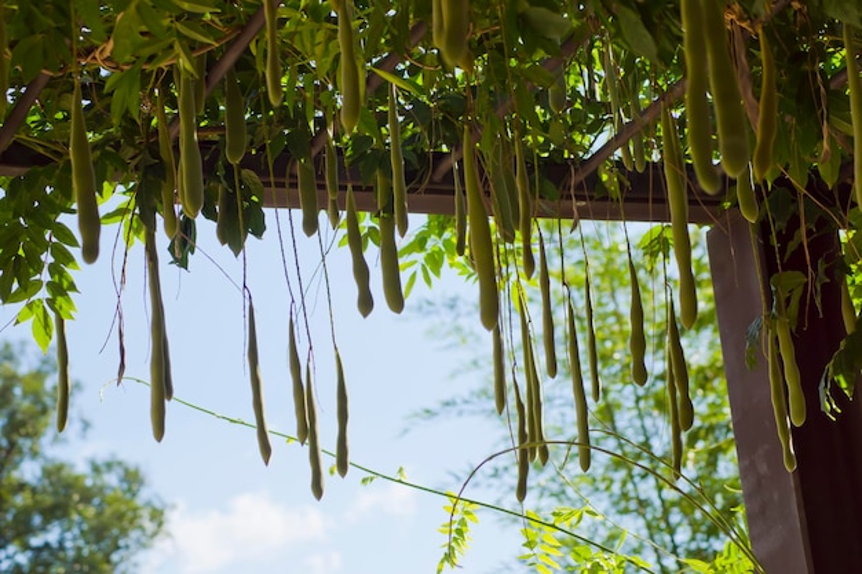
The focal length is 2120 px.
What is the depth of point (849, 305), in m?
1.702
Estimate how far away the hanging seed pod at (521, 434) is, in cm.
149.7
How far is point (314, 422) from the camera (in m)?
1.404
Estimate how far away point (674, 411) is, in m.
1.485
